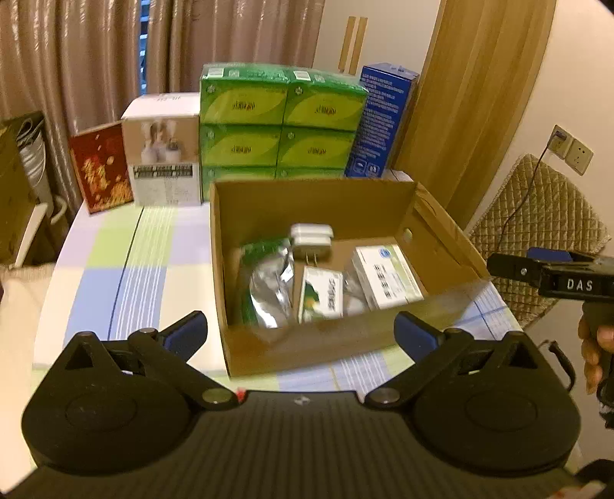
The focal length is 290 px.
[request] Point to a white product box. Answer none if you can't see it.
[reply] [163, 153]
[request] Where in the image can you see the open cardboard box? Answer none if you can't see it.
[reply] [307, 200]
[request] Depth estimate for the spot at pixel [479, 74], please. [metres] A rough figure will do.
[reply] 0.57
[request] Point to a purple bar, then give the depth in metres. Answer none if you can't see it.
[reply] none
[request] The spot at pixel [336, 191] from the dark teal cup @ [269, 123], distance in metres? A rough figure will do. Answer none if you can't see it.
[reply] none
